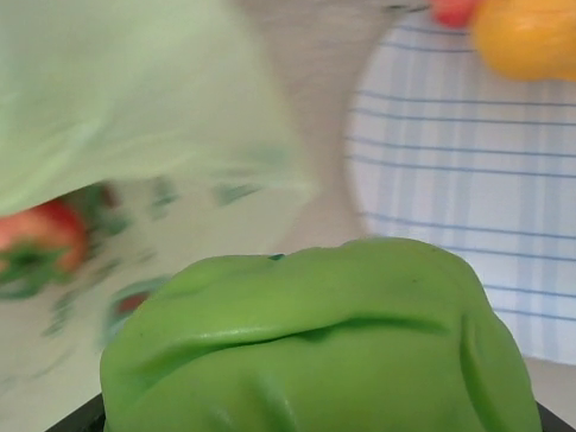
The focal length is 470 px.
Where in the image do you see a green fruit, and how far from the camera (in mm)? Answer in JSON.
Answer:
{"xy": [320, 386], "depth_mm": 65}

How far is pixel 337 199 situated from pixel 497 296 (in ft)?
0.353

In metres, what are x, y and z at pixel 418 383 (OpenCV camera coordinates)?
(0.019, 0.024, 0.066)

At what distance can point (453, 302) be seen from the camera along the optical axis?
0.248 ft

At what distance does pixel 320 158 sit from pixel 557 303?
0.527ft

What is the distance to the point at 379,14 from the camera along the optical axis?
12.73 inches

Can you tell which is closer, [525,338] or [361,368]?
[361,368]

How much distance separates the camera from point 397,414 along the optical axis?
64mm

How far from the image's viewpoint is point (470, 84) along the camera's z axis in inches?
11.26

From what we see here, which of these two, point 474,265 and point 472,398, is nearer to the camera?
point 472,398

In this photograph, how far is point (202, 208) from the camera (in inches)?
12.31

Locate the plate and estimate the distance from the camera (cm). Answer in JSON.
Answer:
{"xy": [491, 196], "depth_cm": 26.3}

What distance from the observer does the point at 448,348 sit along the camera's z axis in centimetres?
7.0

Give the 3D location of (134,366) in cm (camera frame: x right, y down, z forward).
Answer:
(-2.4, 2.3, 7.2)

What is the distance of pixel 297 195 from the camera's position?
11.74 inches

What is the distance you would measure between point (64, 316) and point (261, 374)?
0.290 metres

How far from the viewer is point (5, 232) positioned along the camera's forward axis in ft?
0.919

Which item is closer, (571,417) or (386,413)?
(386,413)

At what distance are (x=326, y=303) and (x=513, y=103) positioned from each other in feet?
0.830
